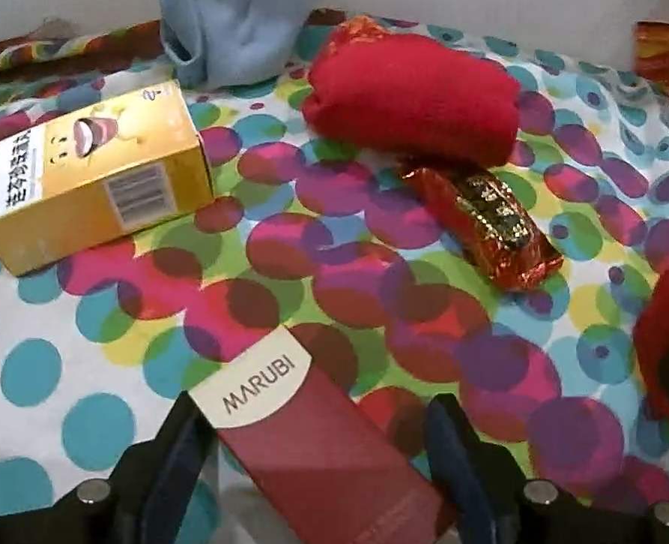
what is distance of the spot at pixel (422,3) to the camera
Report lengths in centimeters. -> Somewhere near 24.9 cm.
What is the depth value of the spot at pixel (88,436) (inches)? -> 4.5 in from the camera.
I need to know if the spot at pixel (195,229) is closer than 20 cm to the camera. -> yep
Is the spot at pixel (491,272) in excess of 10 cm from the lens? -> yep
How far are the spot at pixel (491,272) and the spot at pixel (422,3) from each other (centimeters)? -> Close to 19.6 cm.
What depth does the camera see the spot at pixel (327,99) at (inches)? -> 6.1 in from the camera.
